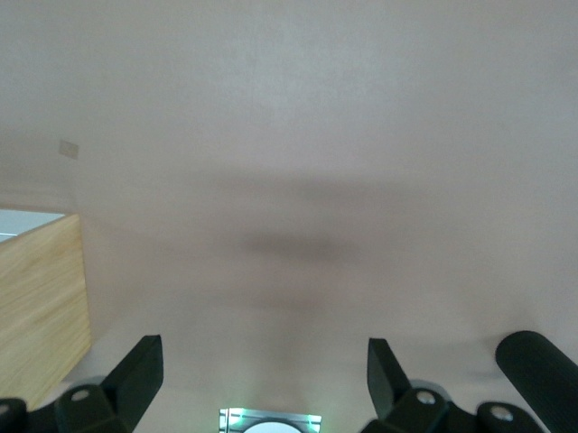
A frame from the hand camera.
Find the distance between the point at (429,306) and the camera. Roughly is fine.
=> 60 cm
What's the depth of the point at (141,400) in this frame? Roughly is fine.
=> 13 cm
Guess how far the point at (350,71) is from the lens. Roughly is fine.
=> 50 cm
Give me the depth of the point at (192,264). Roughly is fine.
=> 58 cm
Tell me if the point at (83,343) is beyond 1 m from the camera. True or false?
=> false
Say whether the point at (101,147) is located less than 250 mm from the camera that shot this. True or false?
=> false
